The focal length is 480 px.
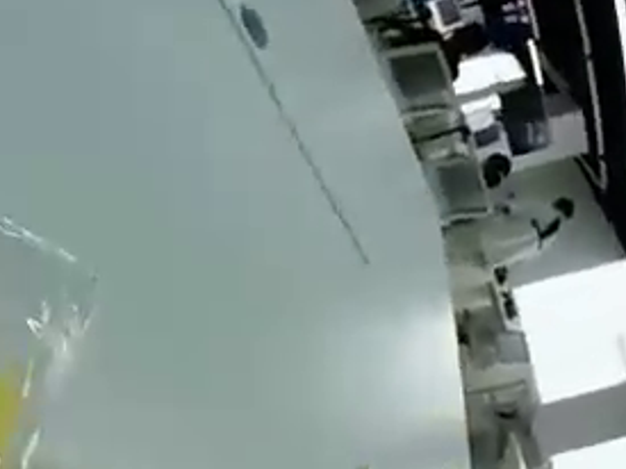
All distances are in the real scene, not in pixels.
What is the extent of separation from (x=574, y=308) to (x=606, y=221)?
1412mm

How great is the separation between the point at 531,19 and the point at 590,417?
3.79 metres

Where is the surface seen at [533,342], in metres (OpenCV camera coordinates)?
(2.414, 1.177, 4.804)

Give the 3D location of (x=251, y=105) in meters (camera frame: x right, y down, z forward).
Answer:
(-0.042, -0.086, 0.314)

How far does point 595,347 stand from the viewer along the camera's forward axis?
176.11 inches

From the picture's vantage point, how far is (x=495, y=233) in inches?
130.59

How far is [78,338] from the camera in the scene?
0.461 ft

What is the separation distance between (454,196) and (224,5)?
2934 mm

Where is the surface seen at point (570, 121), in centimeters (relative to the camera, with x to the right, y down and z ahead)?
(342.3, -158.0, 572.2)

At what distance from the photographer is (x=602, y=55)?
171.46 inches

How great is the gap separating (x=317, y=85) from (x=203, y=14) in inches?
8.30

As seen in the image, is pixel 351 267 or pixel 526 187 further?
pixel 526 187

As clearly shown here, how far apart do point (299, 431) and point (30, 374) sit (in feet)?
0.54

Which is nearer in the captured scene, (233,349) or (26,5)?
(26,5)

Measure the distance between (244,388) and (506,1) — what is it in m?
3.28

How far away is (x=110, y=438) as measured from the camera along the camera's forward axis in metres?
0.14

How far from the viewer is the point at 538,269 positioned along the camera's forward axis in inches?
211.96

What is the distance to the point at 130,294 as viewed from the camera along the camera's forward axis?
0.17 metres

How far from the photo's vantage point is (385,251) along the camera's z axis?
544 mm

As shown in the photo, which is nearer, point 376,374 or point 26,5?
point 26,5

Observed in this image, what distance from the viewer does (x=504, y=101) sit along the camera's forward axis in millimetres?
3211

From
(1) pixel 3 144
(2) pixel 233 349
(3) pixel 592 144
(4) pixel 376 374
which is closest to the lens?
(1) pixel 3 144

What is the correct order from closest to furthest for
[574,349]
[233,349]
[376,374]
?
[233,349], [376,374], [574,349]
